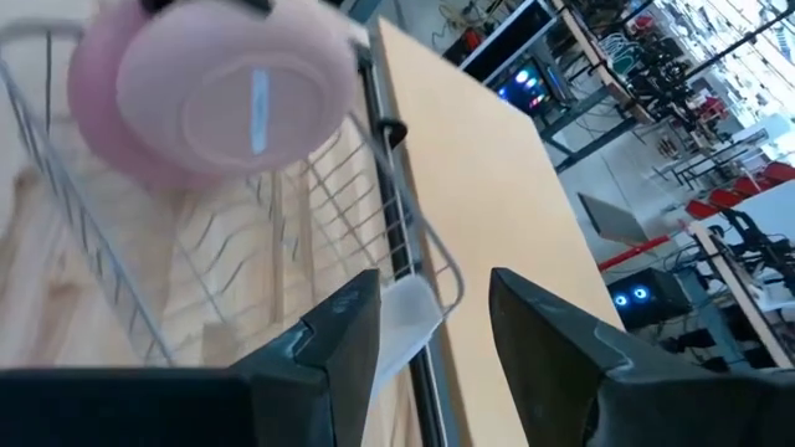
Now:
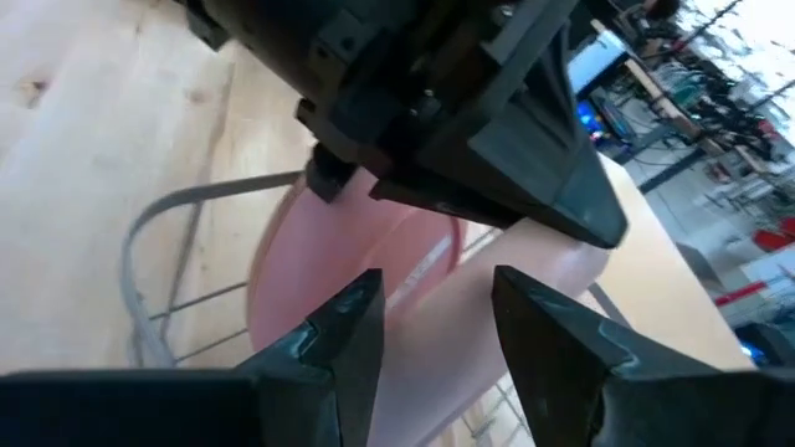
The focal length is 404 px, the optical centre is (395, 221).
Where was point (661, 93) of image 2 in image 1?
[599, 61]
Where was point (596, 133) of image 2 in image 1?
[539, 96]
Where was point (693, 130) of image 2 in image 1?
[625, 98]
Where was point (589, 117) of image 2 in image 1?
[534, 81]
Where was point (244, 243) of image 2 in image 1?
hidden
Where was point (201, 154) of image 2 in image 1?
hidden
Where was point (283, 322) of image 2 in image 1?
[129, 115]
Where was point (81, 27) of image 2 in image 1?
out of view
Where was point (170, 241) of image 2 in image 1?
hidden
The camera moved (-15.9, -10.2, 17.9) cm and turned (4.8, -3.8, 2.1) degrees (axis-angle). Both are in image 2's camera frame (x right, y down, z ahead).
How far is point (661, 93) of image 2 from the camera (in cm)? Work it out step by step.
In image 1: (599, 61)
Lens distortion: small
Corrected for the turn = (599, 61) rotated by (-4.8, 3.8, -2.1) degrees = (621, 86)
Disparity in x = 621 - 661 = -40 px
Pixels from centre = 621 - 395 = 226 px
Depth = (focal length * move right - pixels from centre * move ahead) / disparity = (404 * (-15.9) - 226 * 17.9) / (-40) = (-6423.6 - 4045.4) / (-40) = -10469 / (-40) = 261.7 cm
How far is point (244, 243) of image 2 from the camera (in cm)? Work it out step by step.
In image 1: hidden, so can't triangulate
Depth: about 32.9 cm
